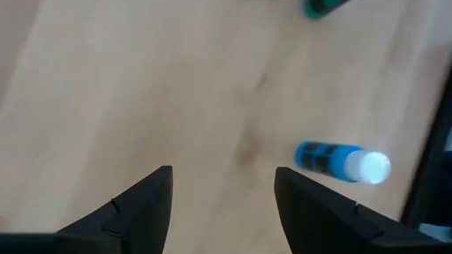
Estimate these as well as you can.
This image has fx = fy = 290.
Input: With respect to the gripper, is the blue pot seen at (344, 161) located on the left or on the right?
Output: right
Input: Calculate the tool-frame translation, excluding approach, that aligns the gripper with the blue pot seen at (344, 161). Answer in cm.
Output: 11.9 cm to the right, 5.7 cm down
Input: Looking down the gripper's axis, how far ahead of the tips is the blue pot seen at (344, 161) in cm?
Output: 12.8 cm
